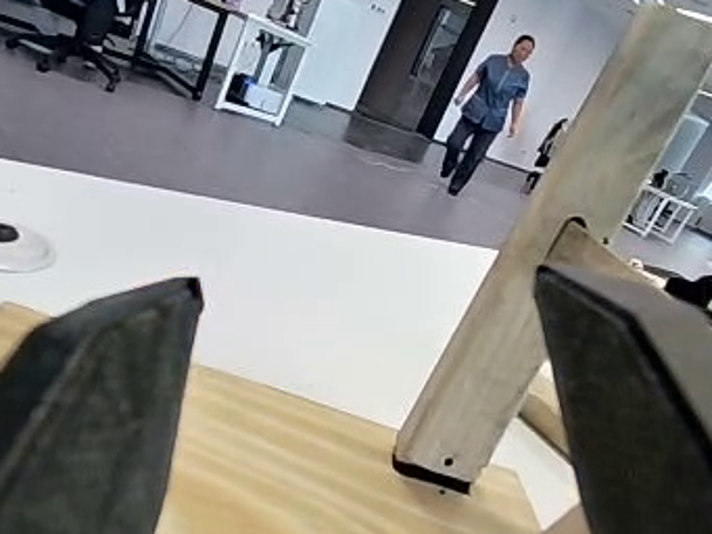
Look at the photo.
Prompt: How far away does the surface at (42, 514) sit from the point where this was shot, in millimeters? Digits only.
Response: 59

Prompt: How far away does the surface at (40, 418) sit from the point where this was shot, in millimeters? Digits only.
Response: 60

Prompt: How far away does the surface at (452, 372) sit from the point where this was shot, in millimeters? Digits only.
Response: 272

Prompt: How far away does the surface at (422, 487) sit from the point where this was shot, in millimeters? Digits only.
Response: 280

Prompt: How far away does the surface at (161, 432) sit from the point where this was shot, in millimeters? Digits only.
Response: 85

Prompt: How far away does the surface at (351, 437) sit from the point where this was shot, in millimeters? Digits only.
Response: 289

